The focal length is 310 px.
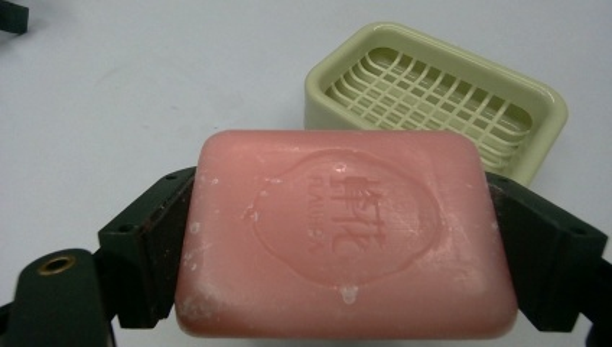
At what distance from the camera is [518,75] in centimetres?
16.7

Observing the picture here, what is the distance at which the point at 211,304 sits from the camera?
0.064m

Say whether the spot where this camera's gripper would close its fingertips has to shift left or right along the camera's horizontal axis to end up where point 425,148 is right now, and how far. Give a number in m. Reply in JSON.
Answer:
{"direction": "right", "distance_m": 0.022}

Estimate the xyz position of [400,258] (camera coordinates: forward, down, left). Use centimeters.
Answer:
(6.7, 1.8, -2.0)

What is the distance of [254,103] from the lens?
21.1 centimetres

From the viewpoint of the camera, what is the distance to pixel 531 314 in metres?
0.068

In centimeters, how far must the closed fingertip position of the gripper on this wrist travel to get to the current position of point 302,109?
10.6

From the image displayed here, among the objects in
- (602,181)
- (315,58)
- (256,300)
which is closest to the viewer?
(256,300)

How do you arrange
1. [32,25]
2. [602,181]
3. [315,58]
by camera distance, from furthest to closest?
[32,25] → [315,58] → [602,181]

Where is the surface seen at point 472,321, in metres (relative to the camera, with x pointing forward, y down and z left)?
(0.063, 0.030, -0.034)

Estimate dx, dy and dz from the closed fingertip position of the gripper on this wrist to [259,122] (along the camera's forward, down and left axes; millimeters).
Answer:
(90, -39, 39)

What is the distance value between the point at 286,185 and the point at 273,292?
2.4 centimetres

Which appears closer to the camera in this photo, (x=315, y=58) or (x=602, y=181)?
(x=602, y=181)

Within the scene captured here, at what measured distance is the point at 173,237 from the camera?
7.4 centimetres

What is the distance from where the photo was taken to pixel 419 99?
0.601 ft

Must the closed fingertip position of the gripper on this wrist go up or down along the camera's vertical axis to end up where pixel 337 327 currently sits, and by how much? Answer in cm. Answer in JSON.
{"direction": "down", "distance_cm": 2.4}

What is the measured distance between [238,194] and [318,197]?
0.019 metres

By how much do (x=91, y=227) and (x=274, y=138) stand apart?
14.4 cm

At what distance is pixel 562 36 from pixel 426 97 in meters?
0.138

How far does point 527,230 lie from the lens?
0.070 meters

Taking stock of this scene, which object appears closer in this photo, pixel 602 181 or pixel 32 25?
pixel 602 181

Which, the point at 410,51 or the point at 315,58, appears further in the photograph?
the point at 315,58

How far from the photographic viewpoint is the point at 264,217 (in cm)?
7.2

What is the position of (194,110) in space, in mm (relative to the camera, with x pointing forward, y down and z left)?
(211, -42, 75)

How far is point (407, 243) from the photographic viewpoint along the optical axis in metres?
0.068

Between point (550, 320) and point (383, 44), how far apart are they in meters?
0.176
